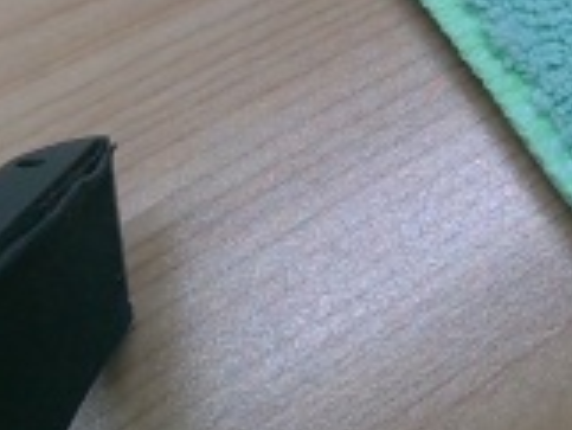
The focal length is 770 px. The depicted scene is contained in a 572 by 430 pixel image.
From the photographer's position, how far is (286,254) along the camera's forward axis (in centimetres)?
10.6

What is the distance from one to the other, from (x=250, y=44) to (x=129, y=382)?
0.052 metres

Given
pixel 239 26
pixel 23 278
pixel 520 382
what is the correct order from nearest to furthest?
pixel 23 278 < pixel 520 382 < pixel 239 26

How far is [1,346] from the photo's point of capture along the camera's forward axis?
0.237 feet

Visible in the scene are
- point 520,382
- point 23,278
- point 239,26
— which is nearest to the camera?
point 23,278

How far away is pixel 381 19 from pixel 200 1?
0.093 ft

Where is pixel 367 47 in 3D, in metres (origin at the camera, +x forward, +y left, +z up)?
(0.115, -0.013, 0.025)

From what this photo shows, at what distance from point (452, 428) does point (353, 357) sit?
15 mm

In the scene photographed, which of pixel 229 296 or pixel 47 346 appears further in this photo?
pixel 229 296

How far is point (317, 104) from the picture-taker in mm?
113

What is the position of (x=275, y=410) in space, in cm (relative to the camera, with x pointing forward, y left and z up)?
(9.9, 0.1, -2.5)

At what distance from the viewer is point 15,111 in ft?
0.385

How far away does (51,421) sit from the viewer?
0.263 feet

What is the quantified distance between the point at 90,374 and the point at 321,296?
1.21 inches

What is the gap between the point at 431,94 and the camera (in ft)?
0.366

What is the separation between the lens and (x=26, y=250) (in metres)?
0.076

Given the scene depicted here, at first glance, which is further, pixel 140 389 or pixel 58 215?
pixel 140 389

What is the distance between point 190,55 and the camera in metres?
0.118

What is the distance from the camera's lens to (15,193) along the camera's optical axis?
0.082 metres

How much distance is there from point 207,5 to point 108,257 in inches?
1.89

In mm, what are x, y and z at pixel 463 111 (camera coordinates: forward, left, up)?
(110, -26, 15)

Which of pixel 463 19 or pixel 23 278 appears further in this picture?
pixel 463 19
